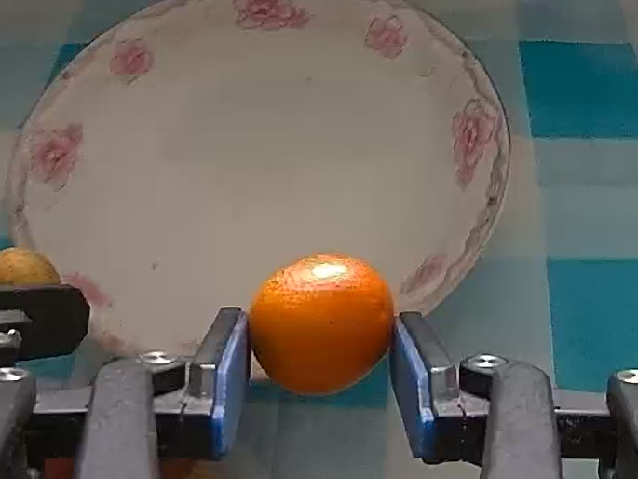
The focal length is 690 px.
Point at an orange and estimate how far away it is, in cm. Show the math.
Pixel: (324, 316)
Opposite edges: (320, 254), (320, 393)
Apparent size = 393 − 254 = 139 px
Actual size ≈ 2.8 cm
Depth = focal length × actual size / apparent size = 690 × 2.8 / 139 = 13.9 cm
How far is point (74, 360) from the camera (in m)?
0.235
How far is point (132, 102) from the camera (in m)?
0.289
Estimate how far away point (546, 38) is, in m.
0.310
